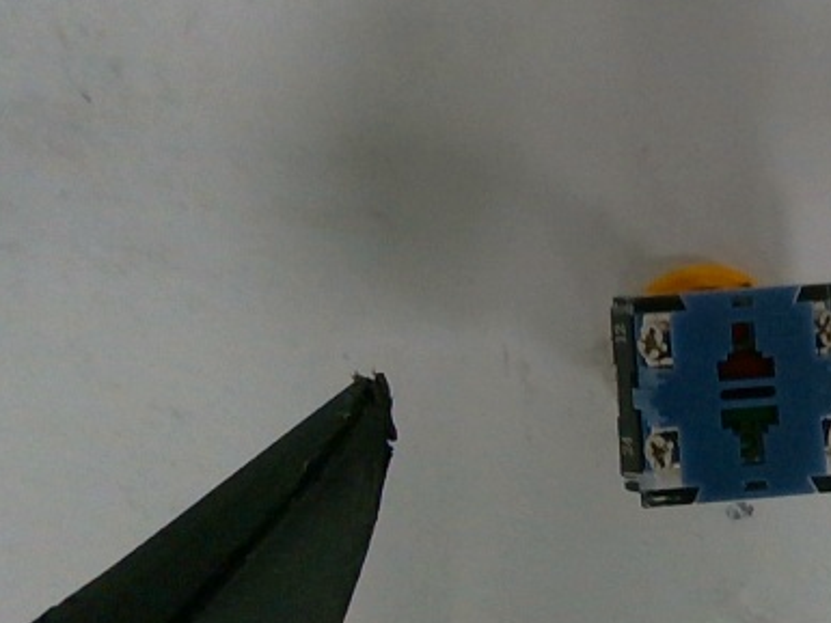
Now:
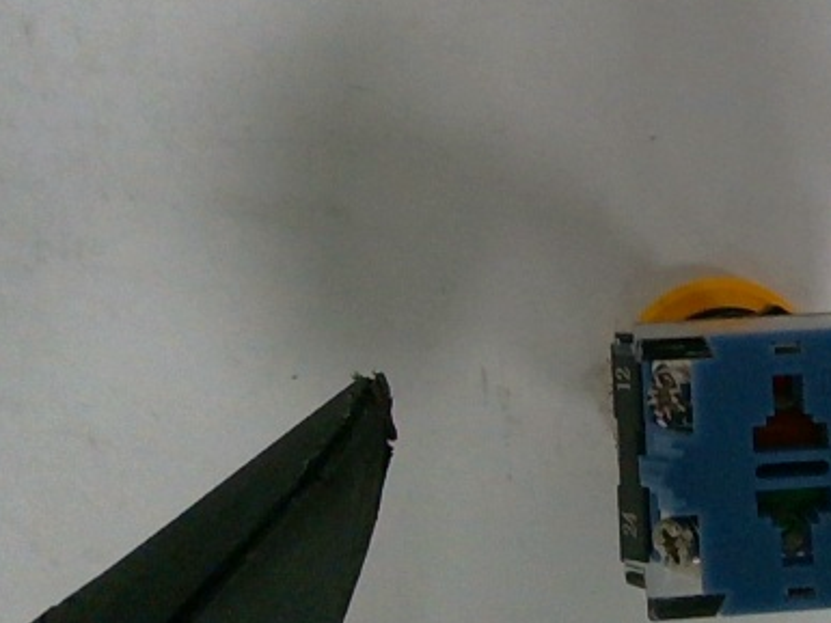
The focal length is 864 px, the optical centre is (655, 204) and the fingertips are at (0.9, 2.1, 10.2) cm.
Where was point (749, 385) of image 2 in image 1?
[714, 330]
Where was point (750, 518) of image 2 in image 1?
[716, 430]
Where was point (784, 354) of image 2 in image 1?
[740, 307]
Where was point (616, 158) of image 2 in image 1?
[613, 166]
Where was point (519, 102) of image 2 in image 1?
[530, 120]
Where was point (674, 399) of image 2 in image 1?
[658, 344]
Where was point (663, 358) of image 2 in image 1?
[650, 312]
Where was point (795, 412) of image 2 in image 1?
[750, 350]
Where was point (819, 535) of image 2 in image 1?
[769, 442]
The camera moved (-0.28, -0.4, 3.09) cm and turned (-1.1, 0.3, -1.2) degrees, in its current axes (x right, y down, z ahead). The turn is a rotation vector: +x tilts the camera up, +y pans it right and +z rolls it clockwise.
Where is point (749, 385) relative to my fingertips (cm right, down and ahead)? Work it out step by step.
Match in image 1: (714, 330)
Lens distortion: small
Without the rotation = (714, 330) rotated by (1.1, -0.3, 1.2) degrees = (707, 314)
Parallax in y = 314 - 385 = -71 px
Pixels from centre = 314 - 204 = 110 px
Depth = (focal length * move down - pixels from centre * move ahead) / parallax = (864 * (-0.4) - 110 * 3.09) / (-71) = (-345.6 - 339.9) / (-71) = -685.5 / (-71) = 9.7 cm
Right of the camera = (x - centre x) * depth / focal length = (749 - 655) * 9.7 / 864 = 1.1 cm
Down from the camera = (y - centre y) * depth / focal length = (385 - 204) * 9.7 / 864 = 2.0 cm
Offset = (right, down, depth) - fingertips = (1.1, 2.0, 9.7) - (0.9, 2.1, 10.2) = (0.2, -0.1, -0.5) cm
Would closing now pinch that exact spot? yes
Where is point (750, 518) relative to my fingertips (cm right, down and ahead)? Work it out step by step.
Match in image 1: (716, 430)
Lens distortion: small
Without the rotation = (716, 430) rotated by (1.1, -0.3, 1.2) degrees = (707, 413)
Parallax in y = 413 - 518 = -105 px
Pixels from centre = 413 - 204 = 209 px
Depth = (focal length * move down - pixels from centre * move ahead) / parallax = (864 * (-0.4) - 209 * 3.09) / (-105) = (-345.6 - 645.81) / (-105) = -991.41 / (-105) = 9.4 cm
Right of the camera = (x - centre x) * depth / focal length = (750 - 655) * 9.4 / 864 = 1.0 cm
Down from the camera = (y - centre y) * depth / focal length = (518 - 204) * 9.4 / 864 = 3.4 cm
Offset = (right, down, depth) - fingertips = (1.0, 3.4, 9.4) - (0.9, 2.1, 10.2) = (0.1, 1.3, -0.8) cm
Would closing now pinch that exact spot? yes
